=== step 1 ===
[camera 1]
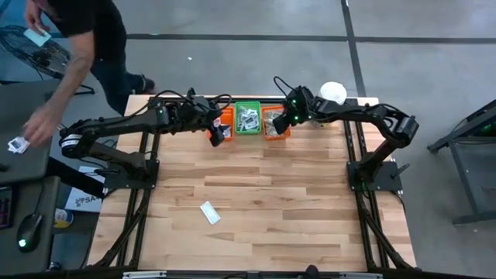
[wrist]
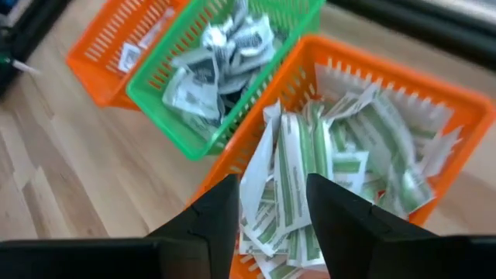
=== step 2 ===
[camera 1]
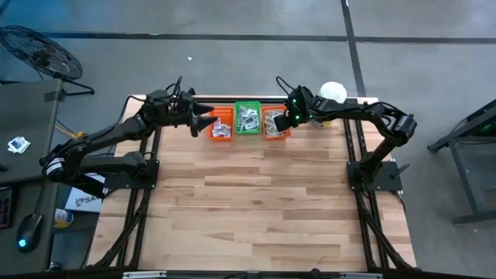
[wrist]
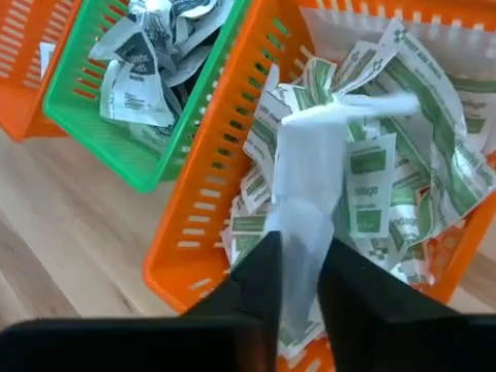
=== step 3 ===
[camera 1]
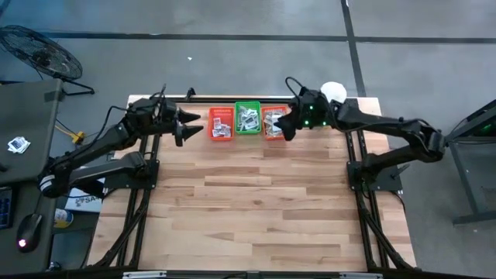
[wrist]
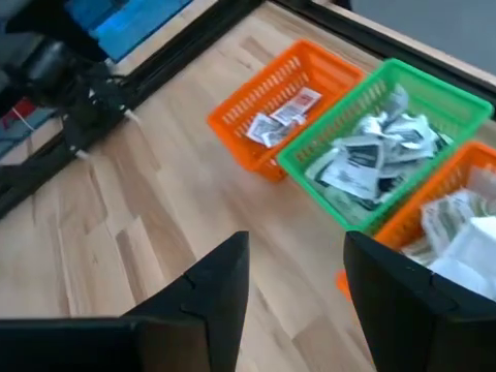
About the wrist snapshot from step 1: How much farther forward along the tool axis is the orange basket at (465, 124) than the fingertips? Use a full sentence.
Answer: The approach depth from the fingertips to the orange basket at (465, 124) is about 0.025 meters.
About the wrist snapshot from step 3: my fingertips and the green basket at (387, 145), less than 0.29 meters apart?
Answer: yes
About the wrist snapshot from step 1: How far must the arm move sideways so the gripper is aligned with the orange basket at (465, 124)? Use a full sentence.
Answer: The left/right displacement of the orange basket at (465, 124) relative to the tool tip is 0.097 meters to the right.
